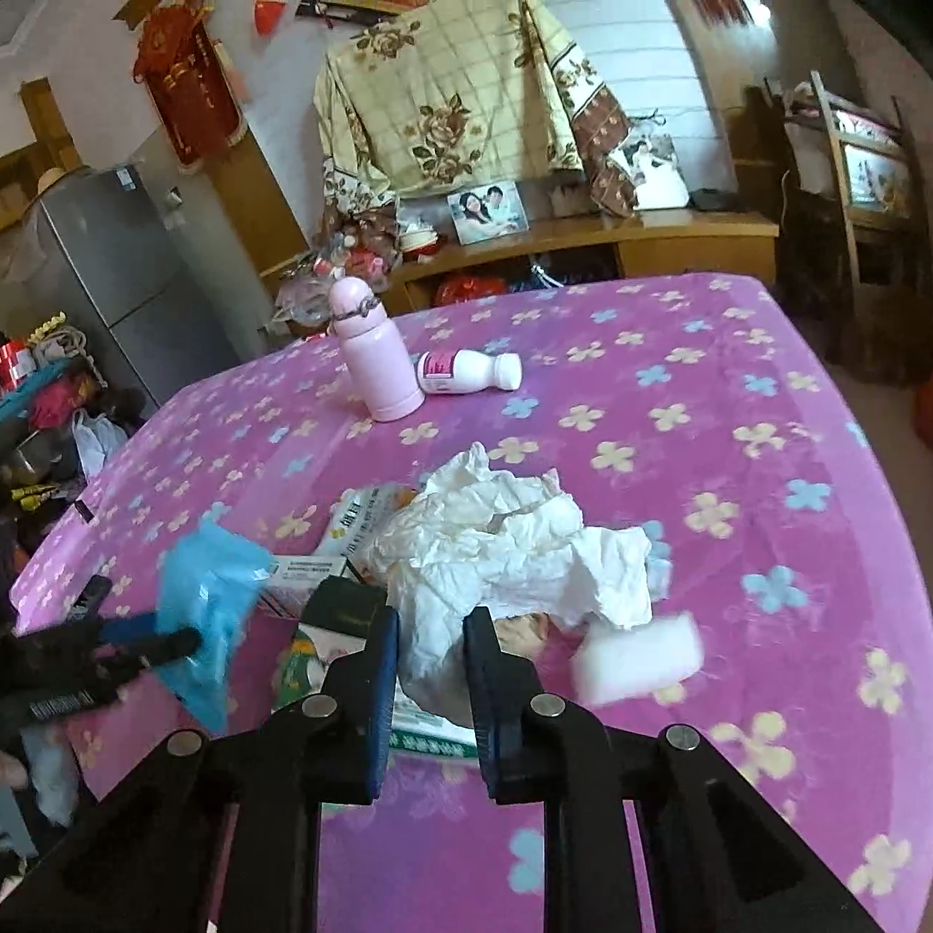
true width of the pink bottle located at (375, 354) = 6.5 cm
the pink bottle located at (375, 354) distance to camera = 44.9 cm
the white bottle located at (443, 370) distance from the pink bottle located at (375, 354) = 7.6 cm
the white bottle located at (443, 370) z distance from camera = 46.5 cm
